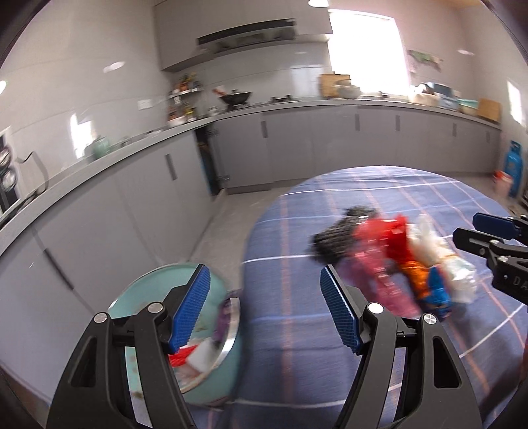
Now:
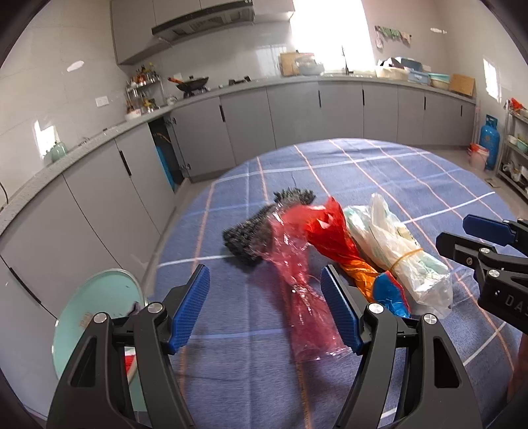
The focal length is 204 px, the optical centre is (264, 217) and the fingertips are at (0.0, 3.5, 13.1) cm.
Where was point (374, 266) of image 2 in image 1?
[424, 265]
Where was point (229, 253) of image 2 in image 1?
[315, 253]
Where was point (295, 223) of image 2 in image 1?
[374, 230]
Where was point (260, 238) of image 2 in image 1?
[346, 241]
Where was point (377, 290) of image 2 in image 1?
[430, 280]
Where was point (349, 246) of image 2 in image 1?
[408, 250]
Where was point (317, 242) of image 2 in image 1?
[387, 246]
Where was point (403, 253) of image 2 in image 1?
[442, 256]
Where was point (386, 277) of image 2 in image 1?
[434, 269]
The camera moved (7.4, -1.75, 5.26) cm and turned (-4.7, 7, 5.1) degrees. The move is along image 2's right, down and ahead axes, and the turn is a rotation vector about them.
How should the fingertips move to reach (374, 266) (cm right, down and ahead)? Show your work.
Same point in image 1: (424, 265)
Lens distortion: too large to triangulate
Depth by eye ≈ 16.1 cm
Right of the camera ≈ 9.9 cm
Down from the camera ≈ 4.5 cm
Offset = (right, down, depth) - fingertips = (9.9, 4.5, 16.1) - (0.0, 3.5, 13.1) = (9.9, 1.0, 3.0) cm
Between the fingers? no
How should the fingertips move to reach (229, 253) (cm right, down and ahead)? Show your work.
Same point in image 1: (315, 253)
Lens distortion: small
Without the rotation = (315, 253) rotated by (4.7, -7, -5.1) degrees = (291, 232)
Disparity in x = 291 - 229 = 62 px
Pixels from centre = 291 - 264 = 27 px
Depth = (focal length * move right - pixels from centre * move ahead) / disparity = (204 * 7.4 - 27 * 5.26) / 62 = (1509.6 - 142.02) / 62 = 1367.58 / 62 = 22.1 cm
Right of the camera ≈ -3.8 cm
Down from the camera ≈ 4.1 cm
Offset = (right, down, depth) - fingertips = (-3.8, 4.1, 22.1) - (0.0, 3.5, 13.1) = (-3.8, 0.6, 9.0) cm
Between the fingers? no
